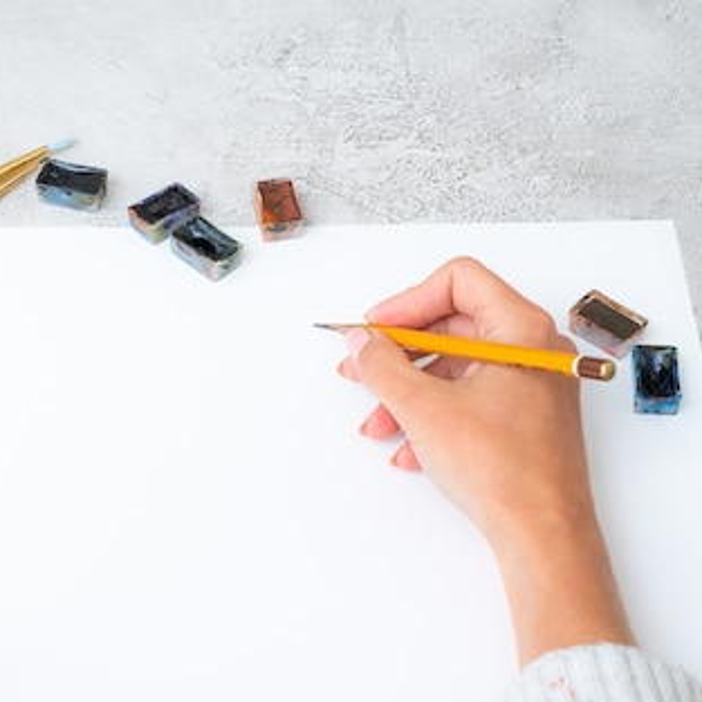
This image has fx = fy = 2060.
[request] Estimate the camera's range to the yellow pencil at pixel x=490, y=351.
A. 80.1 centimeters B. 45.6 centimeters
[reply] A.
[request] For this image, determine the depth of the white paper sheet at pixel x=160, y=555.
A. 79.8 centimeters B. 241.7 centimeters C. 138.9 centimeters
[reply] A.
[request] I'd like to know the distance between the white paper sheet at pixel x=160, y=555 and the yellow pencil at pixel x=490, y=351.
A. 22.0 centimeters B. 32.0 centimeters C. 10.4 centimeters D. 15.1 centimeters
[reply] D.
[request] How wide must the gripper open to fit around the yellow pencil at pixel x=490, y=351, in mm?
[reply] 8 millimeters
